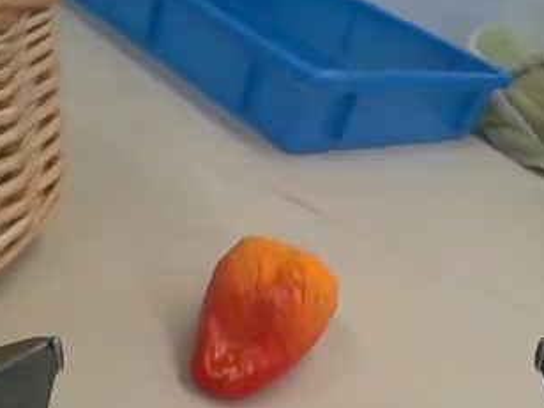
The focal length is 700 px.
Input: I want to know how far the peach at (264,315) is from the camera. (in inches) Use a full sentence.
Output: In this image, the depth of the peach at (264,315) is roughly 10.0 in.
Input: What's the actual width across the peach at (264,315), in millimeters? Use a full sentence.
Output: A grasp on the peach at (264,315) requires a jaw opening of about 44 mm.
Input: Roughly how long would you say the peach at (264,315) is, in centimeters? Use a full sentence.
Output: The true length of the peach at (264,315), not its pixel size, is 6.2 cm.
